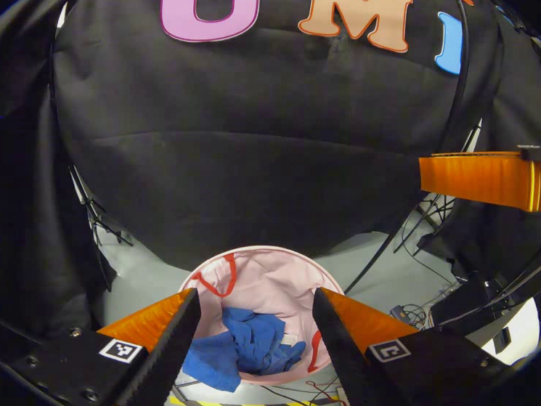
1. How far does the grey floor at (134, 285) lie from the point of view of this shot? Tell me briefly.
About 80.7 cm from the camera.
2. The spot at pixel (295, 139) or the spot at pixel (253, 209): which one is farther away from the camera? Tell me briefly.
It's the spot at pixel (253, 209).
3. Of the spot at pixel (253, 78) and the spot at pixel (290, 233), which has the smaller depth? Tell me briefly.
the spot at pixel (253, 78)
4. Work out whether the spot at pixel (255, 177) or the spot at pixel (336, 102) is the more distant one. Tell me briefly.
The spot at pixel (255, 177) is deeper.
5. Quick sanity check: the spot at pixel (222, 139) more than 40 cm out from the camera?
yes
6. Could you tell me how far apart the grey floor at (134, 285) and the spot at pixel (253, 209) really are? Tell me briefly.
It's about 64.8 cm.
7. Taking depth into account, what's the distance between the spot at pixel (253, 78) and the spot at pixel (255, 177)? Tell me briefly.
My estimate is 30.0 cm.
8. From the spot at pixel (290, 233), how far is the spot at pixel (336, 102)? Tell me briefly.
About 50.9 cm.
